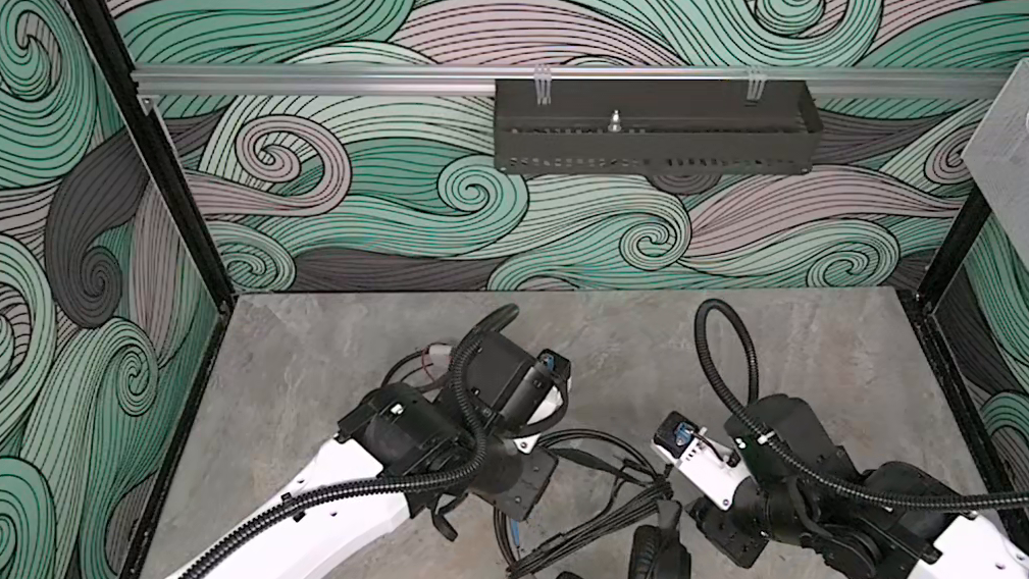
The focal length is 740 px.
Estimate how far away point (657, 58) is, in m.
0.985
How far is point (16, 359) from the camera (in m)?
0.802
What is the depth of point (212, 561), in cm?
43.3
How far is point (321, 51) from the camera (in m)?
0.970
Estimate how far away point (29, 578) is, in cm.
81.2
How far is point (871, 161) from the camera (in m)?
1.103
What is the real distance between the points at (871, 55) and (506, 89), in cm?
48.4
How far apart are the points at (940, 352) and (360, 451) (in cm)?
109.2
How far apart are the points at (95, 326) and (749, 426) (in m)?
0.823
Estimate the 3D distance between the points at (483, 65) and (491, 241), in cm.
29.6
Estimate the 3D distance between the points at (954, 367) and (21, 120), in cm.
134.5
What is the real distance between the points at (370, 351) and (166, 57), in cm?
48.7
